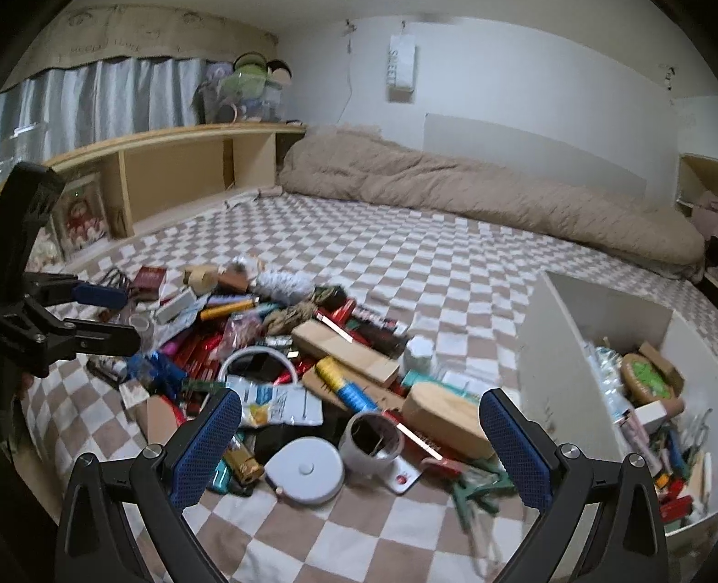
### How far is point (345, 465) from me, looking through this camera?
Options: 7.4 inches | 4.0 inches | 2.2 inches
7.4 inches

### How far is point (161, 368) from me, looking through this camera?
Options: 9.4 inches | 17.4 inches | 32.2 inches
9.4 inches

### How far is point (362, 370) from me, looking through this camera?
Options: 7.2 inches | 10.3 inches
10.3 inches

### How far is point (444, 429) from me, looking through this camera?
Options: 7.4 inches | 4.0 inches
7.4 inches

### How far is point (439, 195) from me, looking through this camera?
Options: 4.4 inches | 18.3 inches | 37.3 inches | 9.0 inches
37.3 inches

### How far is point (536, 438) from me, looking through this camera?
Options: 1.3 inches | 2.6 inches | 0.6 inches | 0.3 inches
2.6 inches

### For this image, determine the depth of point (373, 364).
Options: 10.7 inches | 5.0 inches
10.7 inches

